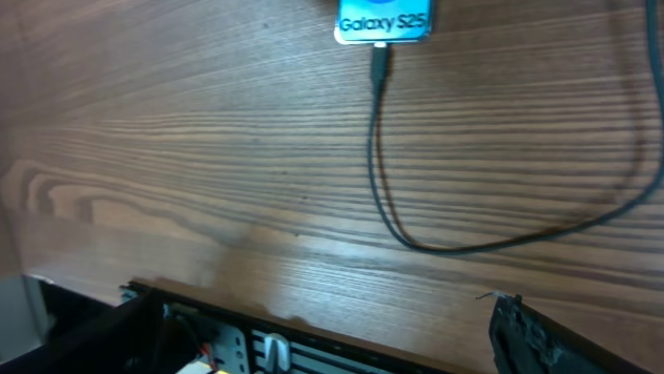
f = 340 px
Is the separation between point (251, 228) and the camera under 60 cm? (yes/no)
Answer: yes
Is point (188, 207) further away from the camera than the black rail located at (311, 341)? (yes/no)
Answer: yes
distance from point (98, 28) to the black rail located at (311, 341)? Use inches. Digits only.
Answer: 17.2
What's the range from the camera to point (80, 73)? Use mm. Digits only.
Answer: 440
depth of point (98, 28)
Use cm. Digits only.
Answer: 40.3
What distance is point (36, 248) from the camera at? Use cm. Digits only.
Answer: 63.3
